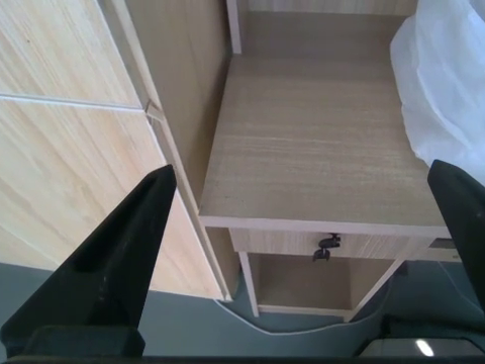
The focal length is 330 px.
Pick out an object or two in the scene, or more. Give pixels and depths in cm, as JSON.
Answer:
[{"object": "bag", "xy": [481, 101], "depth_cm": 36.2}]

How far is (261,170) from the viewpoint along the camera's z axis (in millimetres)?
437

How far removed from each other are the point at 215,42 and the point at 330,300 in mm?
709

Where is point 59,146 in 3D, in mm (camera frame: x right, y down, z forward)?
(-233, -44, 447)

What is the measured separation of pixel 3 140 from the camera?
460 mm

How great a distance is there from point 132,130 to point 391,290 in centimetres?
94.1

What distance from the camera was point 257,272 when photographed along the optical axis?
31.92 inches

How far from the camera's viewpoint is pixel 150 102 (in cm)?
36.5

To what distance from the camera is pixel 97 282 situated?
0.080 metres

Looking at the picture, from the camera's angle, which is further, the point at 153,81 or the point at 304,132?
the point at 304,132

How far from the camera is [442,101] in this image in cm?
39.3

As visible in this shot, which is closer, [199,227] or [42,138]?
[42,138]

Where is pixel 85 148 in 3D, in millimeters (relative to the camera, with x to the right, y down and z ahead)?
(-198, -41, 440)

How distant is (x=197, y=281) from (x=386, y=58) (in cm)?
65.0

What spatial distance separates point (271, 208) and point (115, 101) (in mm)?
207

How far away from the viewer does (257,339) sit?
967 mm

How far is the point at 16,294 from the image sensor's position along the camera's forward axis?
3.666 ft

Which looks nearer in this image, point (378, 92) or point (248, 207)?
point (248, 207)
